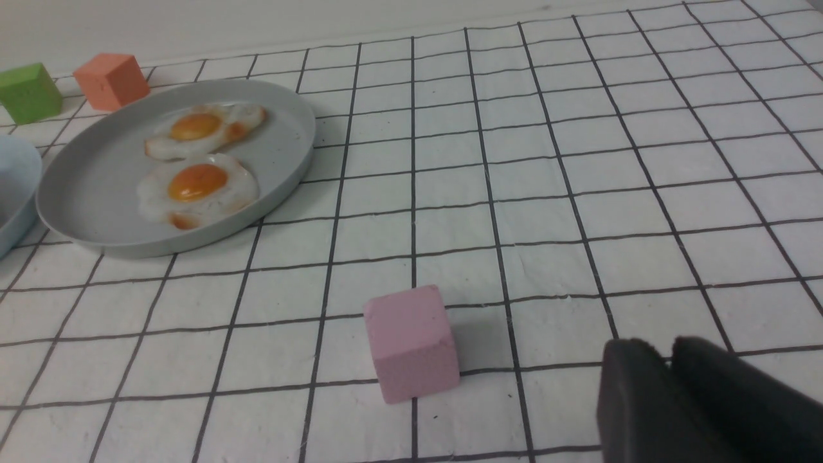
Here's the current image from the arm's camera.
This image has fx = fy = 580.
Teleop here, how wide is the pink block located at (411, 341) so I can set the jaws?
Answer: 3.5 centimeters
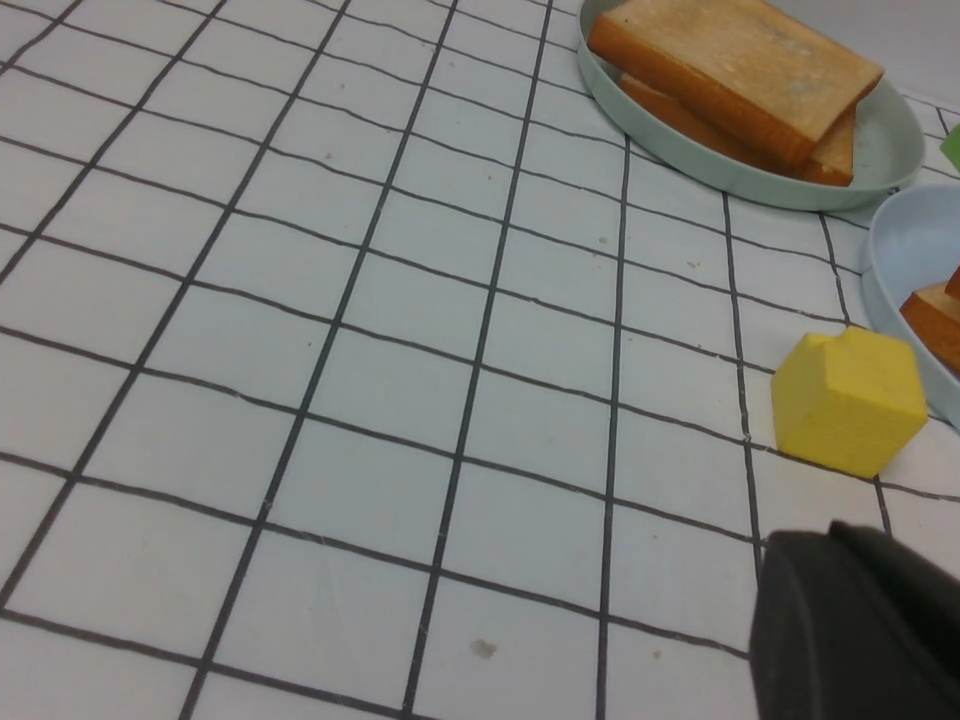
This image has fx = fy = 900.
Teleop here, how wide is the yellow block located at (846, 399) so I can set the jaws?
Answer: 5.1 centimeters
